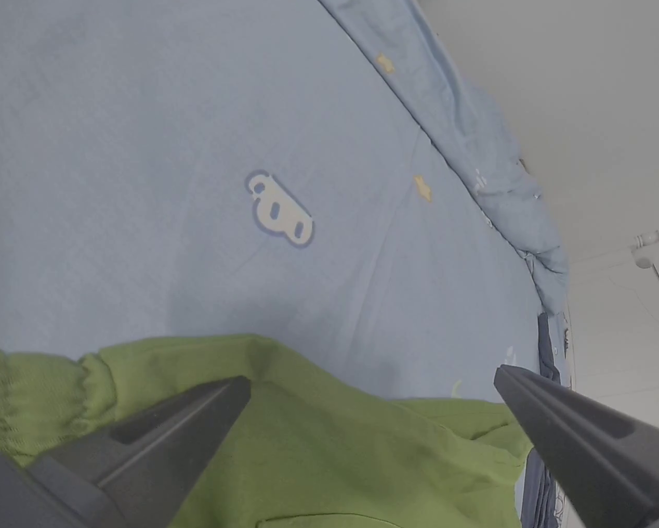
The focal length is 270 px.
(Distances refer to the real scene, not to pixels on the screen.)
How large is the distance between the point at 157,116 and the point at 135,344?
0.365ft

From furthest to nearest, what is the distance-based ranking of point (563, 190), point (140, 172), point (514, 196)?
point (563, 190), point (514, 196), point (140, 172)

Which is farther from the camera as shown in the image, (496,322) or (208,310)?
(496,322)

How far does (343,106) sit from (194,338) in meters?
0.221

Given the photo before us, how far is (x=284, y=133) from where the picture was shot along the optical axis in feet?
0.571

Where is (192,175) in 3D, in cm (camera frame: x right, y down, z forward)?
(-7.2, -4.4, 12.9)

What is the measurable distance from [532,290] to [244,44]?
2.530ft

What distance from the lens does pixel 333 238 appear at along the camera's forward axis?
0.182 metres

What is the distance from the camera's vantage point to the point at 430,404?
0.201 meters

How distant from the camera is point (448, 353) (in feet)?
0.800

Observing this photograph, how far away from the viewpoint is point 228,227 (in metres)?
0.137

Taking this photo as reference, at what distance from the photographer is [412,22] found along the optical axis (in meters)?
0.304

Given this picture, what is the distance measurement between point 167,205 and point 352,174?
142 millimetres

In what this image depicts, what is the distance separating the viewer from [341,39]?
10.06 inches

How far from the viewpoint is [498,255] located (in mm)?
427

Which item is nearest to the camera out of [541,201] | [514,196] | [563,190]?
[514,196]

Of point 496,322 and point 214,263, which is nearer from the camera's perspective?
point 214,263

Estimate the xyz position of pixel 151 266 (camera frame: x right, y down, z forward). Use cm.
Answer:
(-7.9, 0.2, 10.9)

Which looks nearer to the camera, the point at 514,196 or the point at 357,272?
the point at 357,272

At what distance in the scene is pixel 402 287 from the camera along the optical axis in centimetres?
22.0

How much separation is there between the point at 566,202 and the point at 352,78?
5.116 ft

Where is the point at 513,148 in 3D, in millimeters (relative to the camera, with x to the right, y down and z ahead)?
(441, -279, 521)

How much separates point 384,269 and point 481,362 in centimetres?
20.1
